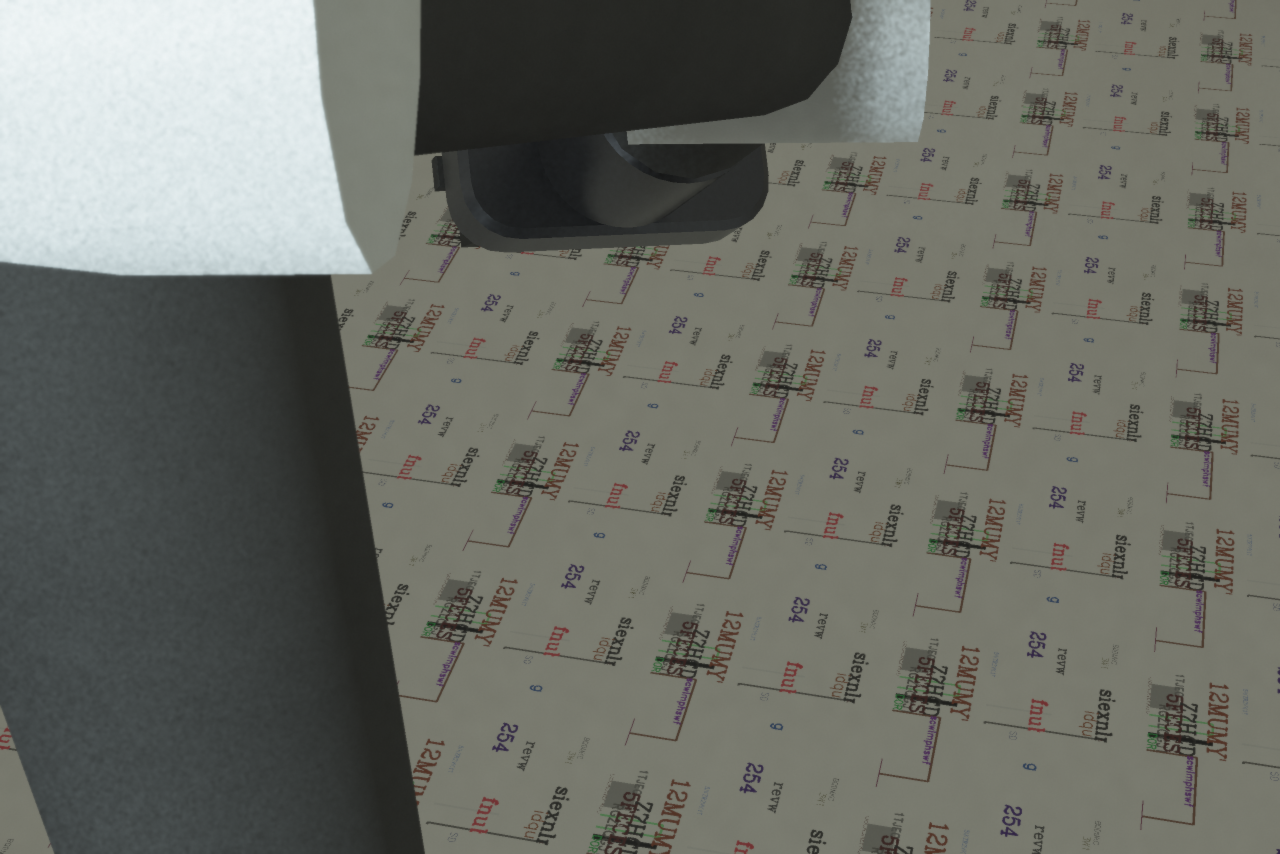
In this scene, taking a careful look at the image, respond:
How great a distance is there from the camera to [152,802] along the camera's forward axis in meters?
0.265

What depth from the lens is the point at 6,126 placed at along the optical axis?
0.610 ft

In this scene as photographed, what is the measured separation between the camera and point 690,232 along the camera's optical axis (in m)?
0.665

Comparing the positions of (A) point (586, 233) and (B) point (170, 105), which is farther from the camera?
(A) point (586, 233)

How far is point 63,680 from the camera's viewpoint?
251 mm

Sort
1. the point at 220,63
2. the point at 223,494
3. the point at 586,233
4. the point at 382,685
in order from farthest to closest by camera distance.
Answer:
the point at 586,233 → the point at 382,685 → the point at 223,494 → the point at 220,63

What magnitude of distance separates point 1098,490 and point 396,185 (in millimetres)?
2082

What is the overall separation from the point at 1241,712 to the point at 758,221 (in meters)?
1.002

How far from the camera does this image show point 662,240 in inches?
26.48

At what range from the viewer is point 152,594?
9.46 inches

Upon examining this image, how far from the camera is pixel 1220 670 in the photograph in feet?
6.600

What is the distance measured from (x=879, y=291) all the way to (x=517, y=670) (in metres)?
0.783

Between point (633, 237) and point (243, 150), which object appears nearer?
point (243, 150)

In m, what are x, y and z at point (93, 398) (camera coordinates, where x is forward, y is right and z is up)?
(0.220, -0.058, 0.003)

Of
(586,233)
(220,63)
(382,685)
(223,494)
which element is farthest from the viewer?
(586,233)

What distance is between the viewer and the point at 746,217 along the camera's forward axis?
669 millimetres

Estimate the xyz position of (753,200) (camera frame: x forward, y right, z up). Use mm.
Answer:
(669, 37, 73)

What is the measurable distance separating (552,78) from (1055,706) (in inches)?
68.81

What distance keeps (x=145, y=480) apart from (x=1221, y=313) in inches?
94.59

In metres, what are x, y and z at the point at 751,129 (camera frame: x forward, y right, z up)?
(0.524, 0.028, 0.075)

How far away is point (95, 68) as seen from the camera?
18.2 cm

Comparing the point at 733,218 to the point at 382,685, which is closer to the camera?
the point at 382,685
